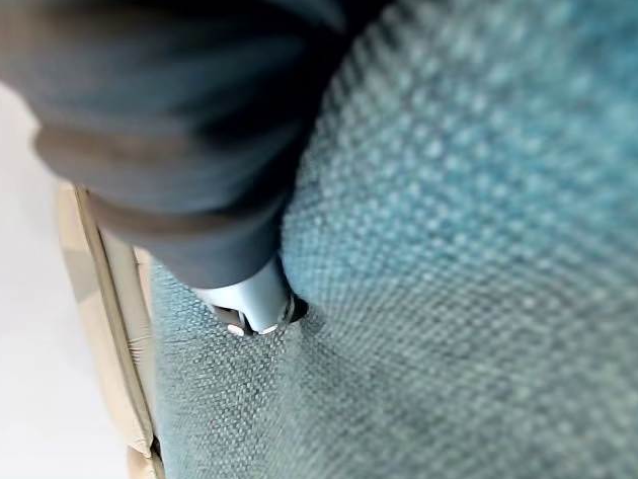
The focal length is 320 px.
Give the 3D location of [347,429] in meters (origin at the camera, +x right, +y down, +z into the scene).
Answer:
(0.008, 0.054, 0.088)

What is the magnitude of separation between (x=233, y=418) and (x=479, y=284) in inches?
3.61

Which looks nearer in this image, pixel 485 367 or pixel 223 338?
pixel 485 367

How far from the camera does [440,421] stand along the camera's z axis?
7.2cm

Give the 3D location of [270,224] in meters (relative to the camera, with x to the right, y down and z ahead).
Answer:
(-0.011, -0.003, 0.072)

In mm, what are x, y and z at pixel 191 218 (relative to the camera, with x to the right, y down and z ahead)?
(-25, -4, 62)

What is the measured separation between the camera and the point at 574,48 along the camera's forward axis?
48mm

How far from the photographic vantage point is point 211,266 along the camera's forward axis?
0.249 feet

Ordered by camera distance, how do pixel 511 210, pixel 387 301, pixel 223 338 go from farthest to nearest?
pixel 223 338 → pixel 387 301 → pixel 511 210

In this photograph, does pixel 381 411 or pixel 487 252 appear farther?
pixel 381 411

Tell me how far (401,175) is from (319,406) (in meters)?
0.072

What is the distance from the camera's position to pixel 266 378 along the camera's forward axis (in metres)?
0.104

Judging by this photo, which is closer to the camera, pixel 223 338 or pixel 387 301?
pixel 387 301

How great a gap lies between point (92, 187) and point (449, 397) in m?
0.087

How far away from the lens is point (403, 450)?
7.6cm

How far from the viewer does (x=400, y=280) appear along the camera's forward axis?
2.95 inches

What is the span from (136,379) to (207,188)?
813mm

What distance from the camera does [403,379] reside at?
8.0 centimetres

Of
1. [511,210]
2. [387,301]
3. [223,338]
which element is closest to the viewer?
[511,210]

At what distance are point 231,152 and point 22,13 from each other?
0.112 feet

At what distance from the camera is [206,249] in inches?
2.67

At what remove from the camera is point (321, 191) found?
0.237 feet

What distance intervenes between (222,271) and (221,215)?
0.020 m
